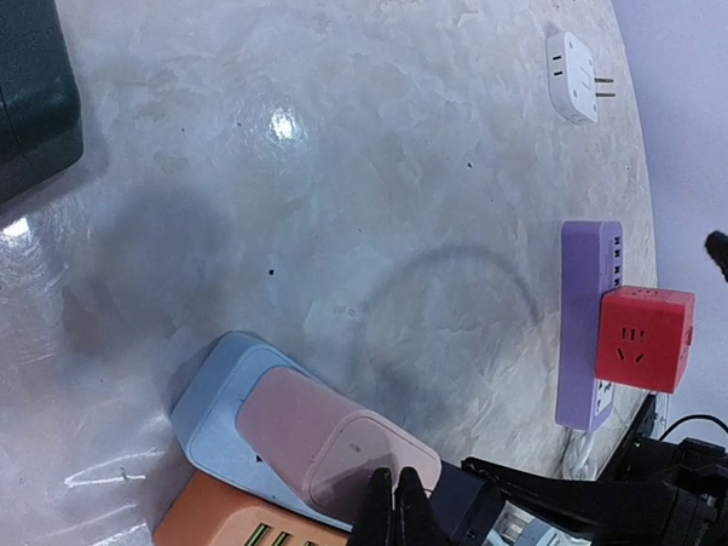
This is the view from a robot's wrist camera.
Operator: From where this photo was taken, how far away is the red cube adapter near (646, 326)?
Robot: 0.237 m
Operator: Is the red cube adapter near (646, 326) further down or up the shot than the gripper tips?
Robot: Up
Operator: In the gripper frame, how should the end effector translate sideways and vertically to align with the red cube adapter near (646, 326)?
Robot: Right: 0.164 m, down: 0.048 m
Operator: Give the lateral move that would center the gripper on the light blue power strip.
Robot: Left: 0.052 m
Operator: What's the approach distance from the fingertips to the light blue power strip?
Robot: 0.016 m
